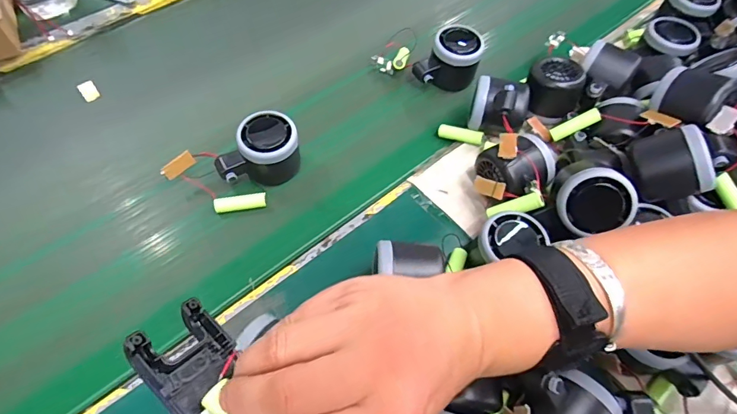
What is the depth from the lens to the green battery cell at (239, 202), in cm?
43.6
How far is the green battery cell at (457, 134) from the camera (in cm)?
47.7
